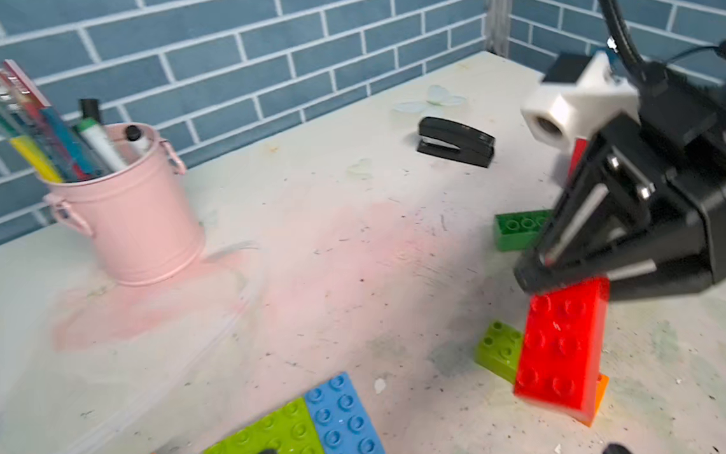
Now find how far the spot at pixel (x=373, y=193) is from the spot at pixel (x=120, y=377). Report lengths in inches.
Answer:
10.8 inches
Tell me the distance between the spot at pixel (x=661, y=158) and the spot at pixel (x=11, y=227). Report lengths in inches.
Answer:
26.1 inches
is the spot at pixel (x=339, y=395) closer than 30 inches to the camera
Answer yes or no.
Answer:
Yes
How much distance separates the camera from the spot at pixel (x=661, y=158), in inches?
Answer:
6.2 inches
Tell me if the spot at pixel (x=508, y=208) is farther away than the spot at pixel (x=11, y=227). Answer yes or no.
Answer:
No
